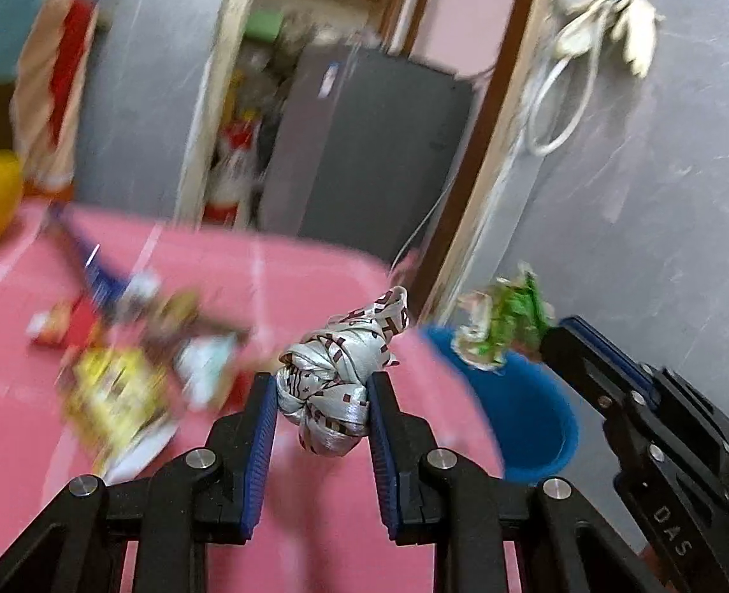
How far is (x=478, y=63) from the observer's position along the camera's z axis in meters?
1.23

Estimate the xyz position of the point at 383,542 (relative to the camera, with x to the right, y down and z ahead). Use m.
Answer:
(0.012, 0.119, 0.162)

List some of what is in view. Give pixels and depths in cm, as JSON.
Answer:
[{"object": "blue bucket", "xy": [526, 416], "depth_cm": 50.9}, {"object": "crumpled silver wrapper", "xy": [338, 372], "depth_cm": 11.9}, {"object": "green-and-white crumpled wrapper", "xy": [503, 324], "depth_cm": 15.4}]

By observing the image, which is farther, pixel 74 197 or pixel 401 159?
pixel 401 159

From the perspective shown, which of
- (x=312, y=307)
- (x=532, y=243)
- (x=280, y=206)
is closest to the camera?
(x=312, y=307)

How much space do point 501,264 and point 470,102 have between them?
23.80 inches

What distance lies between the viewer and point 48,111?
0.35m

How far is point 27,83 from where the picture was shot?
0.28 m

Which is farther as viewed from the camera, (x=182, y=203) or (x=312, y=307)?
(x=182, y=203)

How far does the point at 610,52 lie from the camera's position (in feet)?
2.33

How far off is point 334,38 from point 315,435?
207.1 centimetres

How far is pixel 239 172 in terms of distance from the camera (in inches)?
61.50

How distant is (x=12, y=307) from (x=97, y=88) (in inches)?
22.63

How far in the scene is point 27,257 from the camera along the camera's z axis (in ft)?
0.73

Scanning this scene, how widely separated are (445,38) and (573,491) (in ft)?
5.95

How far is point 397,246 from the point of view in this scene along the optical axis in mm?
1430

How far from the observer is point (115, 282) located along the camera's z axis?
0.22m

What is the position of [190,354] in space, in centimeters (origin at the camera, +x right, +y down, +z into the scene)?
(-9.6, 3.3, 20.1)
